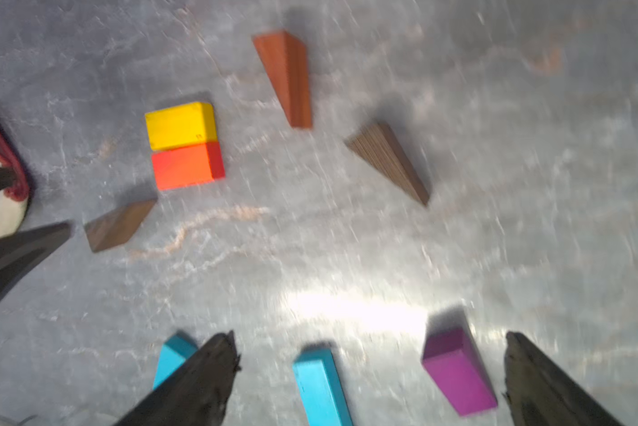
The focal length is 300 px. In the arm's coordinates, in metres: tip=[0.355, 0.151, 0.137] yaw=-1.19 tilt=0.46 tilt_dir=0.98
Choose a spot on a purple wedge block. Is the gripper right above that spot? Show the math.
Purple wedge block: at (450, 362)
Spot straight below the gripper: (413, 242)
Gap right in the image: about 0.028 m
Gap up in the image: about -0.065 m
Image right, in the arm's axes = (cos(yaw), sin(yaw)) = (cos(-1.19), sin(-1.19)) = (0.372, -0.928)
Image up, in the arm's axes = (-sin(yaw), cos(yaw)) = (0.928, 0.372)
Move = gap right * image right + gap up * image up = 0.028 * (0.372, -0.928) + (-0.065) * (0.928, 0.372) = (-0.050, -0.050) m
Target = tip + move = (0.355, 0.151) + (-0.050, -0.050) = (0.305, 0.101) m
Length of the move = sqrt((-0.050)^2 + (-0.050)^2) = 0.071 m
Lined up (within 0.02 m)? 0.071 >= 0.02, so no
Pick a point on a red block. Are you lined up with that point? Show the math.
Red block: at (192, 164)
Spot straight below the gripper: (413, 242)
Gap right in the image: about -0.176 m
Gap up in the image: about 0.050 m
Image right, in the arm's axes = (cos(yaw), sin(yaw)) = (cos(-1.19), sin(-1.19)) = (0.372, -0.928)
Image up, in the arm's axes = (-sin(yaw), cos(yaw)) = (0.928, 0.372)
Move = gap right * image right + gap up * image up = -0.176 * (0.372, -0.928) + 0.050 * (0.928, 0.372) = (-0.019, 0.182) m
Target = tip + move = (0.355, 0.151) + (-0.019, 0.182) = (0.336, 0.333) m
Length of the move = sqrt((-0.019)^2 + 0.182^2) = 0.183 m
Lined up (within 0.02 m)? 0.183 >= 0.02, so no
